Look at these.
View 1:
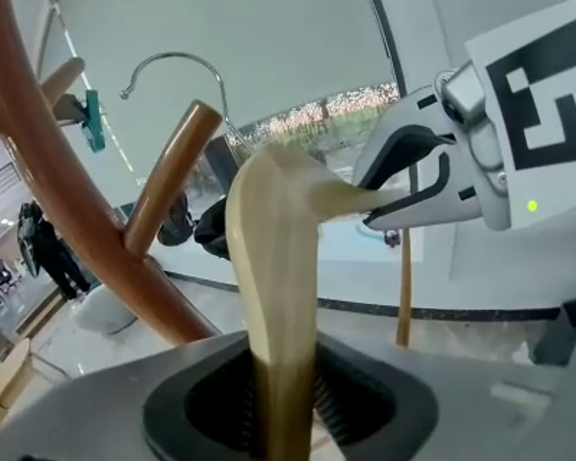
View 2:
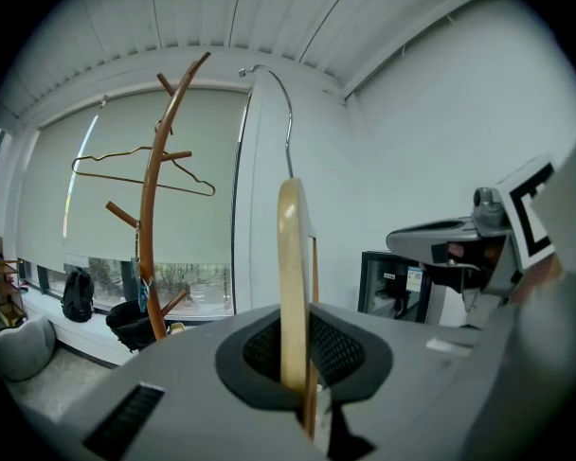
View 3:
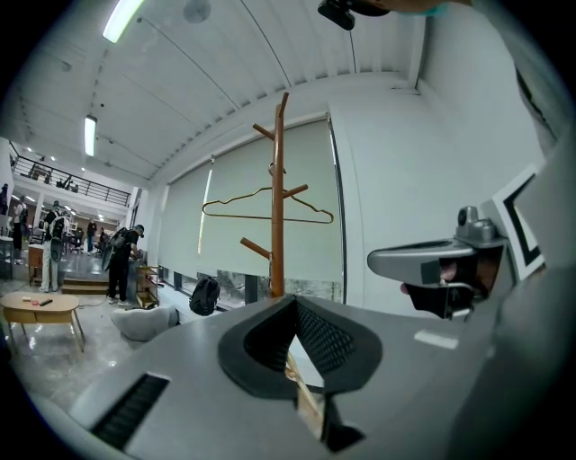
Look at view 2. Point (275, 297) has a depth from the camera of 35.8 inches.
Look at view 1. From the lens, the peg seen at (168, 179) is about 3.7 inches away.
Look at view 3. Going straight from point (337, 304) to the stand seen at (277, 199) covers 12.3 inches.
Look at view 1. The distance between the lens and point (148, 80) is 33.0 inches.
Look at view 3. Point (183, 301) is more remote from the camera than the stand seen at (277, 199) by 47.0 inches.
